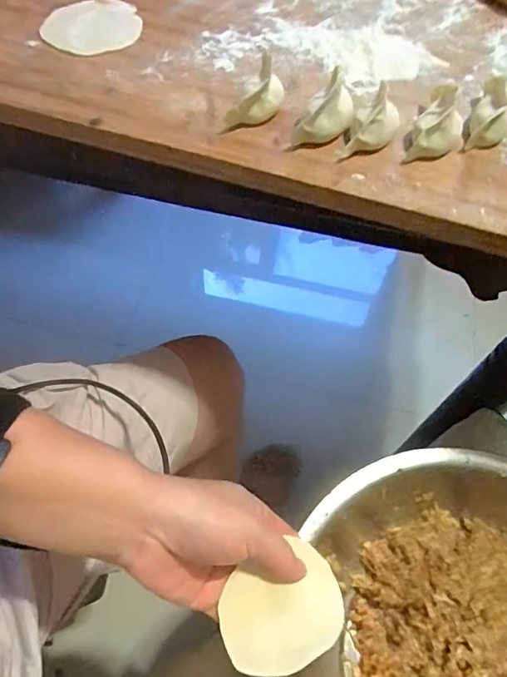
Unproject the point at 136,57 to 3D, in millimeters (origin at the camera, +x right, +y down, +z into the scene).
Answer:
(-87, -210, 361)

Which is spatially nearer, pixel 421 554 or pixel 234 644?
pixel 234 644

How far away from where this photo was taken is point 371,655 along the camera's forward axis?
43.9 cm

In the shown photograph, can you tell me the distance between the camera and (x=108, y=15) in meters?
0.39

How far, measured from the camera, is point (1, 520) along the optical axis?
0.27 metres

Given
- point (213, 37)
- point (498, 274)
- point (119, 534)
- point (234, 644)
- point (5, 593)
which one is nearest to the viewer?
point (119, 534)

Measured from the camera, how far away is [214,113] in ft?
1.08

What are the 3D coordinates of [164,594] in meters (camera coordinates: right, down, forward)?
(-0.054, 0.156, 0.294)

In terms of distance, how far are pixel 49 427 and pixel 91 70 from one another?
0.26m

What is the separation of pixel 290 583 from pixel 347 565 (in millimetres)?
182

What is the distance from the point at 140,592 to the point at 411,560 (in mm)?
579

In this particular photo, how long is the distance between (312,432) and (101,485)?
86.7 centimetres

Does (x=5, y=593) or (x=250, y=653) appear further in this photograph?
(x=5, y=593)

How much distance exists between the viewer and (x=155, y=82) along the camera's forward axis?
34.7 cm

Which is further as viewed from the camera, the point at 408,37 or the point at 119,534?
the point at 408,37

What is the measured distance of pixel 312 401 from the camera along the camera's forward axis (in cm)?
115.4

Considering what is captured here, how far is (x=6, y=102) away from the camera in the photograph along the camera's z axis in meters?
0.33

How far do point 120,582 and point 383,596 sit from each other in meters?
0.58

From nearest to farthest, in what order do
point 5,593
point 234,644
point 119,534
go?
point 119,534 < point 234,644 < point 5,593

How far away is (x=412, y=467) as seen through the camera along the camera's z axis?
17.30 inches

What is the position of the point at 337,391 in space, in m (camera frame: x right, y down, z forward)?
(0.197, 0.124, 1.135)

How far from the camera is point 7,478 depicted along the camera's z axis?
0.27 meters

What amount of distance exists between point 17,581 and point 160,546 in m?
0.15
